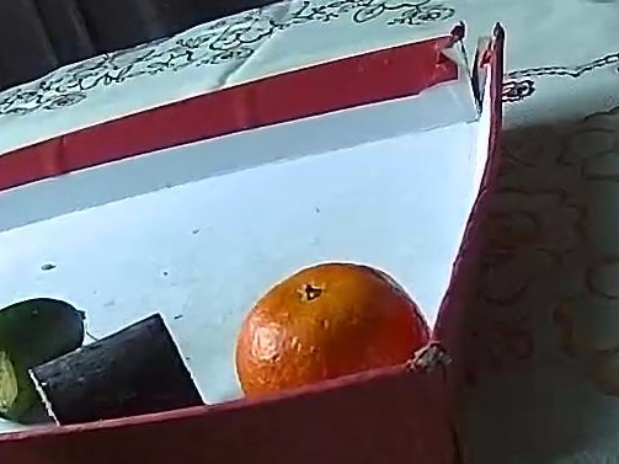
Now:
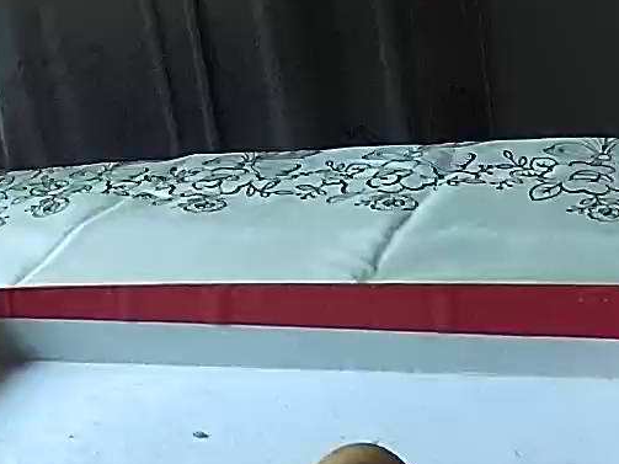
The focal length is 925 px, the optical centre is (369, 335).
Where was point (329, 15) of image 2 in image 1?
out of view
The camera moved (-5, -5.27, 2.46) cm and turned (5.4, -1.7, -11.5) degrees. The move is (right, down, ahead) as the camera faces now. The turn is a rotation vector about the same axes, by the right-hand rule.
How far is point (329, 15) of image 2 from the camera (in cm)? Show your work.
Match in image 1: out of view, so can't triangulate
Depth ≈ 114.1 cm
